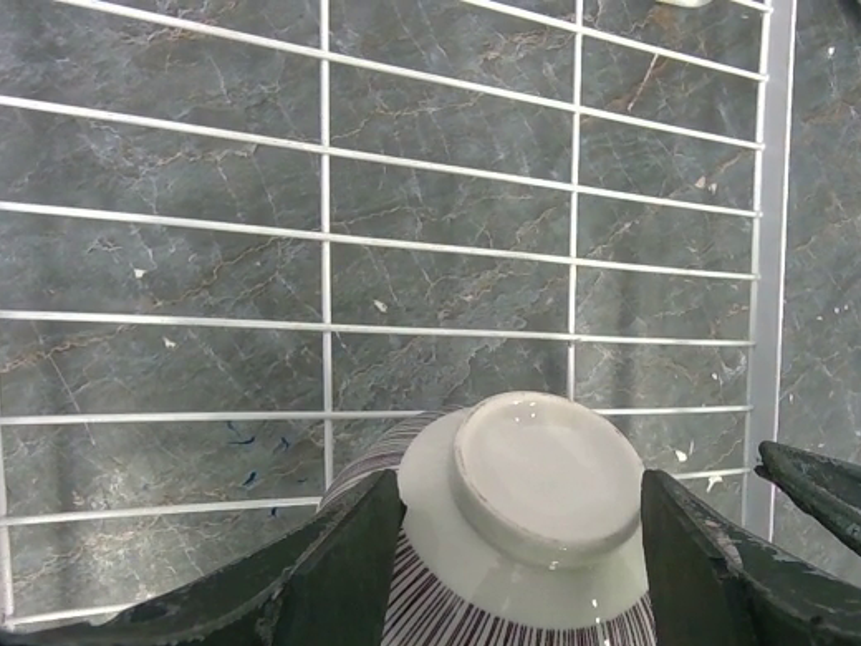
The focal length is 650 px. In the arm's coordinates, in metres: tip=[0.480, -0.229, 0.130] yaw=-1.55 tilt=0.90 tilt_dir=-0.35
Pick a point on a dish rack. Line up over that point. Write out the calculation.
Dish rack: pixel (14, 429)
Where the gripper would land: (516, 479)
Error right in the image ≈ -0.122 m
Error up in the image ≈ 0.007 m
Image right, in the arm's axes = (cos(yaw), sin(yaw)) = (cos(-1.55), sin(-1.55)) = (0.021, -1.000)
Image up, in the arm's axes = (-sin(yaw), cos(yaw)) = (1.000, 0.021)
Move = error right × image right + error up × image up = -0.122 × (0.021, -1.000) + 0.007 × (1.000, 0.021) = (0.004, 0.122) m
Goal = tip + move = (0.480, -0.229) + (0.004, 0.122) = (0.484, -0.107) m
Length of the move = √(0.004² + 0.122²) = 0.122 m
Lined up already (within 0.02 m)? 0.122 ≥ 0.02, so no
